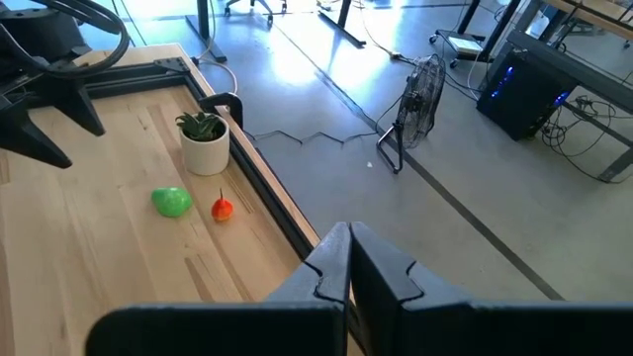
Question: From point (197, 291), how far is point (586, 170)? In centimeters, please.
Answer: 293.1

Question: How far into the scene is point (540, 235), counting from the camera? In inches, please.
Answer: 72.4

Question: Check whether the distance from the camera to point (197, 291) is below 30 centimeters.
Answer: no

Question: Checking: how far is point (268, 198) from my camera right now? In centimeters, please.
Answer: 51.8

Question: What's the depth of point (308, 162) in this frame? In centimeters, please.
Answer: 187.2

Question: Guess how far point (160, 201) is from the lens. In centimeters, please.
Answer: 46.9

